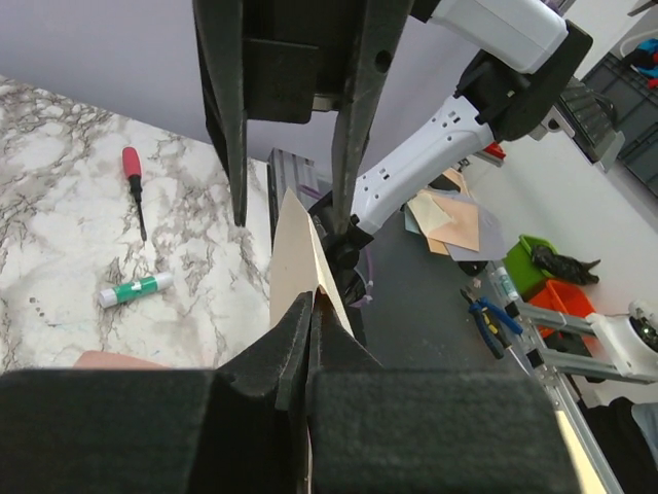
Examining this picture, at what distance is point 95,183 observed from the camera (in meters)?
0.548

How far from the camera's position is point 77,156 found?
1.842 feet

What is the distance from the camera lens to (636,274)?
2.084 m

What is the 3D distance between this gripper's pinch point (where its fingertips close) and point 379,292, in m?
0.550

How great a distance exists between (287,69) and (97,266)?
15.35 inches

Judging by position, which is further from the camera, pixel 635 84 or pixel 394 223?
pixel 635 84

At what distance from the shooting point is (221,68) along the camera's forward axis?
17.3cm

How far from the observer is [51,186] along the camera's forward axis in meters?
0.511

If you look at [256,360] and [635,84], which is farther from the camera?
[635,84]

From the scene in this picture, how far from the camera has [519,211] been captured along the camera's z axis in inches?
107.26

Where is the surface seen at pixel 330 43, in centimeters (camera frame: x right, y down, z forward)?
(-0.1, -10.0, 19.3)

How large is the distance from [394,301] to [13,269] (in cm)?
52.5

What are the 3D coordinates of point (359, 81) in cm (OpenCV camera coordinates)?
(1.2, -7.7, 18.2)

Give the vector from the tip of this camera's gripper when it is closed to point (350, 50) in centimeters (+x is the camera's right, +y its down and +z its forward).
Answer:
(1.5, -11.5, 4.3)

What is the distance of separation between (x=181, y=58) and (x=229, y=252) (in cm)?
32.9

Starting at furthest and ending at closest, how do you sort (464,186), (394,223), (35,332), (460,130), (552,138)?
1. (552,138)
2. (464,186)
3. (394,223)
4. (460,130)
5. (35,332)

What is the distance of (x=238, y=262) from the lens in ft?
1.911

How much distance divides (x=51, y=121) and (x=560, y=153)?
2725 millimetres

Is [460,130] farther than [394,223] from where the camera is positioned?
No

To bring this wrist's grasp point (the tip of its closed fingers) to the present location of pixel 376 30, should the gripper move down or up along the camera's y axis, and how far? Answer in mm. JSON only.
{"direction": "up", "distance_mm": 116}

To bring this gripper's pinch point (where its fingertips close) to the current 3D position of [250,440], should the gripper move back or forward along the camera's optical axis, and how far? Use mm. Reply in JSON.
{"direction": "back", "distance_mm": 98}

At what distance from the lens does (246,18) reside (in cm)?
17.2

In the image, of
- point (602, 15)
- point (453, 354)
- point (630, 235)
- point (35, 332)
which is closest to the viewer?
point (35, 332)

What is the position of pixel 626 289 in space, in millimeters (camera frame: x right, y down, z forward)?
(1560, 200, 2113)

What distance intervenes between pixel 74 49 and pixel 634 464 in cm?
135.2

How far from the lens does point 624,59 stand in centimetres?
211.5

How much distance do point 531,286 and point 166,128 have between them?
2.061 meters
